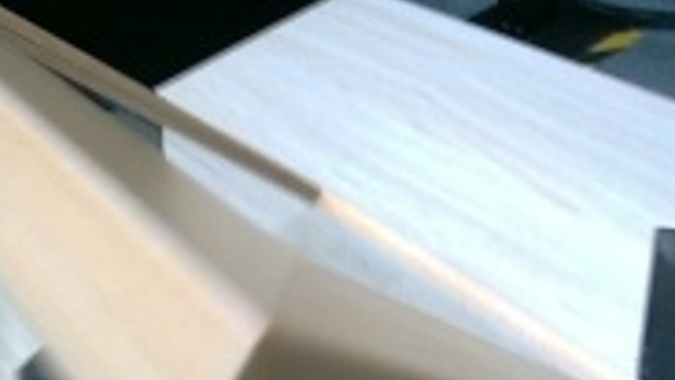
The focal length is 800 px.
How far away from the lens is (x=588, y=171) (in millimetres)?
456

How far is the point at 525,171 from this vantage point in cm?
46.8

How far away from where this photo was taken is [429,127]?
0.524 metres

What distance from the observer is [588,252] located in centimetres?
40.7

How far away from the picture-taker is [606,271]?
1.292 ft

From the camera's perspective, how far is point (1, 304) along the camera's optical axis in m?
0.480

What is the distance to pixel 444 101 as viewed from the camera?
1.781 feet

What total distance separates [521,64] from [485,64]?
0.026m

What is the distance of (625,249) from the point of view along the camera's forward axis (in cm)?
40.3

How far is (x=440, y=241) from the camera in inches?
17.20

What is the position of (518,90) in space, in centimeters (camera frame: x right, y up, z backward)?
(12.0, 6.6, -53.4)

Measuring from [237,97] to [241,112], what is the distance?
22 millimetres

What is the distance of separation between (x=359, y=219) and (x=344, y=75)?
266 mm

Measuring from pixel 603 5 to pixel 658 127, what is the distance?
1404mm

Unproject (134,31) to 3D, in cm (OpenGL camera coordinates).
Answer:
(-30.7, 23.9, -123.8)

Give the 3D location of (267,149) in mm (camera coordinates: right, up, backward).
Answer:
(-47, 27, -543)
